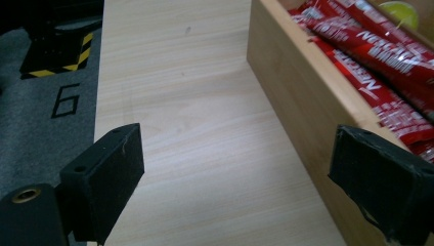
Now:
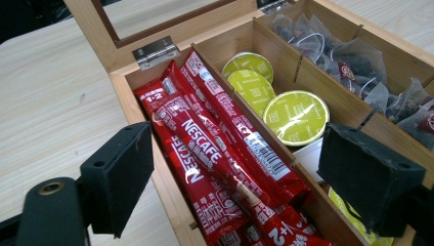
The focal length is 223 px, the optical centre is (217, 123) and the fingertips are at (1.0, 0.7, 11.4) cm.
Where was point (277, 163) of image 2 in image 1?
out of view
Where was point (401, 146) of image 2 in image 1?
out of view
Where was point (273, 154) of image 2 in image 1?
out of view
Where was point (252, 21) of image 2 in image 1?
out of view
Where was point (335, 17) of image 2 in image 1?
out of view
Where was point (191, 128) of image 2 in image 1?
[372, 37]
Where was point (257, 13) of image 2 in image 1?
out of view
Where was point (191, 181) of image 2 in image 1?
[367, 89]
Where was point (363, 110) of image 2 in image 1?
out of view
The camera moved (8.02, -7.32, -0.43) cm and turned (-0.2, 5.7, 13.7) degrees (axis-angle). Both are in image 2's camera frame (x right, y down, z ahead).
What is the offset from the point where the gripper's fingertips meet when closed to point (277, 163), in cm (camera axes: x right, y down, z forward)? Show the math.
In image 1: out of view, so can't triangulate
Estimated depth ≈ 13.4 cm
Right of the camera = (x - centre x) * depth / focal length = (277 - 217) * 13.4 / 223 = 3.6 cm
Down from the camera = (y - centre y) * depth / focal length = (163 - 123) * 13.4 / 223 = 2.4 cm
From the fingertips = (right, down, depth) - fingertips = (3.6, 2.4, 13.4) - (1.0, 0.7, 11.4) = (2.6, 1.7, 2.0) cm
If I closed now, would that point be between the fingertips? no
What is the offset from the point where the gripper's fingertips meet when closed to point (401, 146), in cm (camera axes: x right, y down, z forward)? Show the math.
In image 1: out of view, so can't triangulate
Estimated depth ≈ 14.3 cm
Right of the camera ≈ 12.0 cm
Down from the camera ≈ 1.5 cm
From the fingertips = (right, down, depth) - fingertips = (12.0, 1.5, 14.3) - (1.0, 0.7, 11.4) = (11.0, 0.8, 2.9) cm
If I closed now, would that point be between the fingertips? no
